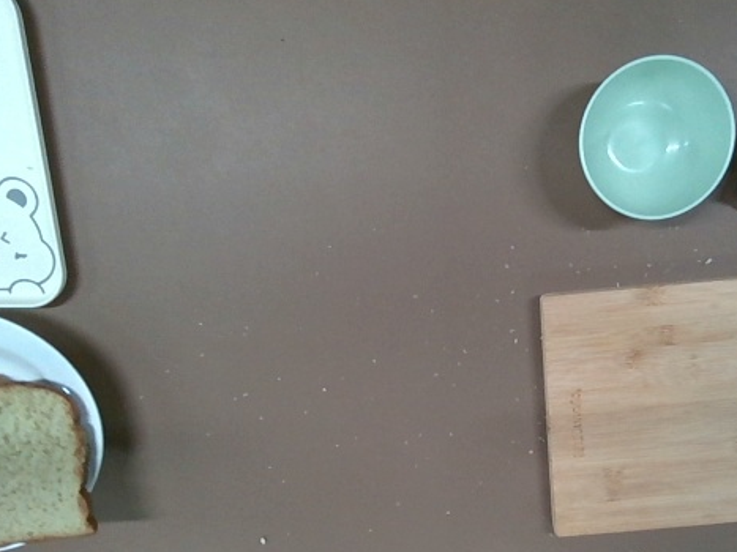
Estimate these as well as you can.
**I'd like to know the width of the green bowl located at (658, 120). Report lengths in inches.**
About 4.6 in.

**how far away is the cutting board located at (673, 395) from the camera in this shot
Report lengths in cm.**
About 55.6 cm.

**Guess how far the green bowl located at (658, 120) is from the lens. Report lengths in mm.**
About 492 mm.

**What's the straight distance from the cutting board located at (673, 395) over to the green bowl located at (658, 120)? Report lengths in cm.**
About 23.7 cm.

